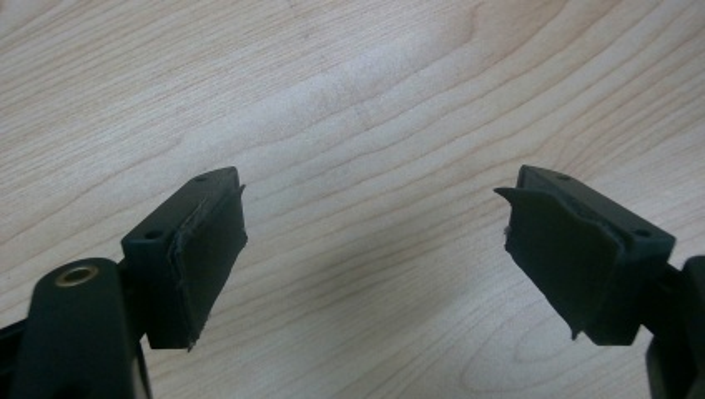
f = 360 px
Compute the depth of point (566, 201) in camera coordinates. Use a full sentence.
Point (566, 201) is at a depth of 84 mm.
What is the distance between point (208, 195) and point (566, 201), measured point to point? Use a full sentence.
The segment joining point (208, 195) and point (566, 201) has a length of 86 mm.
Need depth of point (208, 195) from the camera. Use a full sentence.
The range from the camera to point (208, 195) is 89 mm.
